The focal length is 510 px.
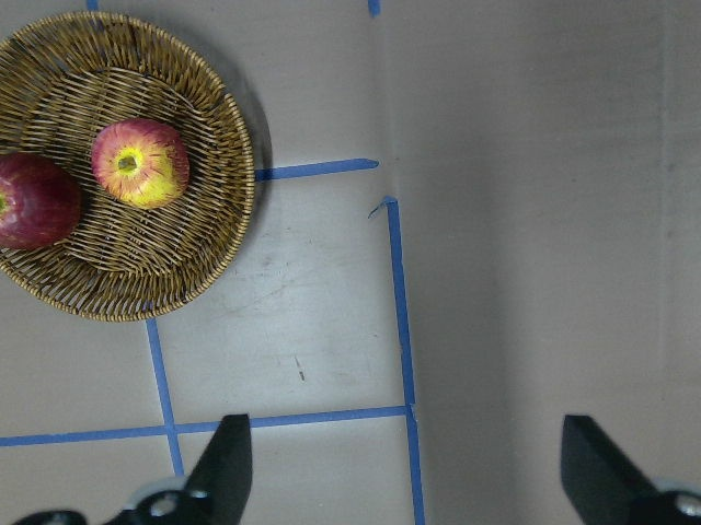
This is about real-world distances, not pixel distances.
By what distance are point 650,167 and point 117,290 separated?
0.483m

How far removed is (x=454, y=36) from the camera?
1.391 ft

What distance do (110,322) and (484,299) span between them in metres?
0.354

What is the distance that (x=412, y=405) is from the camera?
19.50 inches

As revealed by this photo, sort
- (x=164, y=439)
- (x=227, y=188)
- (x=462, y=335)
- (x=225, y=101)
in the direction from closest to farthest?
(x=225, y=101) < (x=227, y=188) < (x=462, y=335) < (x=164, y=439)

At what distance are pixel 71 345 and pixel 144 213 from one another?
0.154 m

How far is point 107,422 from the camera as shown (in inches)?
20.05

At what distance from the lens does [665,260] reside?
0.459m

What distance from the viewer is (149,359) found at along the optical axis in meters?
0.494

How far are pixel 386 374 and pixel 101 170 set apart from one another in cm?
30.2

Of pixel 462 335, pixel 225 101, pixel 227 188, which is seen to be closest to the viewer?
pixel 225 101

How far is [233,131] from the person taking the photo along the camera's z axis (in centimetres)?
42.2

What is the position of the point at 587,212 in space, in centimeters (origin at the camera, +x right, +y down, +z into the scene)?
(20.1, -4.4, 45.2)

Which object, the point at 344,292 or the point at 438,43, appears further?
the point at 344,292

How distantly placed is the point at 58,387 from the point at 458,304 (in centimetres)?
39.9

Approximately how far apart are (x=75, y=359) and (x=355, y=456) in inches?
11.43

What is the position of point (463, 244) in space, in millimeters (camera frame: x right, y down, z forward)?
(94, -16, 462)

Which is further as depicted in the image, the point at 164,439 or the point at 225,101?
the point at 164,439

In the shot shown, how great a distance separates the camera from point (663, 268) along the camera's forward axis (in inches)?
18.14

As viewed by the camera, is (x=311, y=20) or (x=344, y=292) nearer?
(x=311, y=20)

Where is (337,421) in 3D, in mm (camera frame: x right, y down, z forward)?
(-22, 156, 501)

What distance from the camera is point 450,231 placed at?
1.508ft

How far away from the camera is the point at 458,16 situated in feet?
1.380
